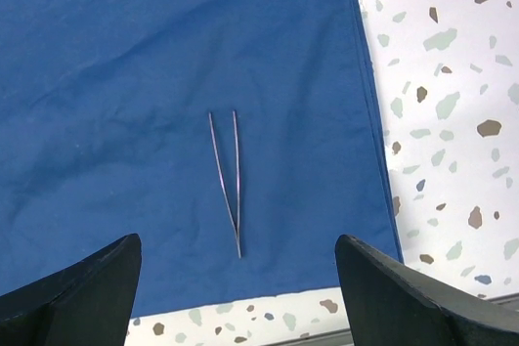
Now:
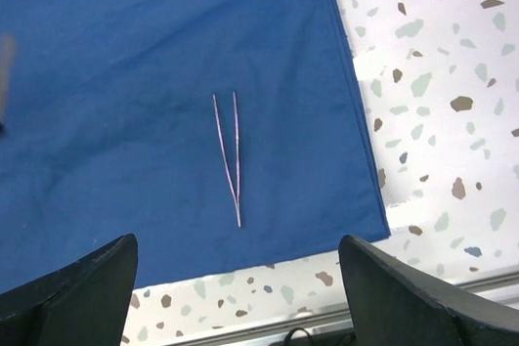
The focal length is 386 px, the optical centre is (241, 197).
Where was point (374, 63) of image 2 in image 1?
[397, 78]
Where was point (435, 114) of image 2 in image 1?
[459, 139]
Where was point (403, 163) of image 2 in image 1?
[419, 191]
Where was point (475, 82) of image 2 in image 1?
[506, 105]
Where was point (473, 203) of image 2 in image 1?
[489, 233]
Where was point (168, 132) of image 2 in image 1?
[155, 154]
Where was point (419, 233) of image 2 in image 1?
[430, 261]
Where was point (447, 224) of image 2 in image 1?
[459, 253]
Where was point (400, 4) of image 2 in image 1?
[432, 9]
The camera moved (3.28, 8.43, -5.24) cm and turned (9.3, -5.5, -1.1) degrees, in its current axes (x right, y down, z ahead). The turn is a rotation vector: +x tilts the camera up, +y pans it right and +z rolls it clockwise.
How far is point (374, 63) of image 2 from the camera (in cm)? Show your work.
In image 1: (397, 78)
Lens distortion: small
With the camera's turn undone = (397, 78) rotated by (-9.3, 5.5, 1.1) degrees = (437, 144)
Disparity in y = 144 - 63 = 81 px
Pixels from centre = 144 - 197 = -53 px
Depth = (focal length * move down - pixels from centre * move ahead) / disparity = (386 * 8.43 - (-53) * (-5.24)) / 81 = (3253.98 - 277.72) / 81 = 2976.26 / 81 = 36.7 cm
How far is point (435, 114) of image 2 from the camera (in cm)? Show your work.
In image 1: (459, 139)
Lens distortion: small
With the camera's turn undone = (459, 139) rotated by (-9.3, 5.5, 1.1) degrees = (509, 205)
Disparity in y = 205 - 114 = 91 px
Pixels from centre = 205 - 197 = 8 px
Depth = (focal length * move down - pixels from centre * move ahead) / disparity = (386 * 8.43 - 8 * (-5.24)) / 91 = (3253.98 - (-41.92)) / 91 = 3295.9 / 91 = 36.2 cm
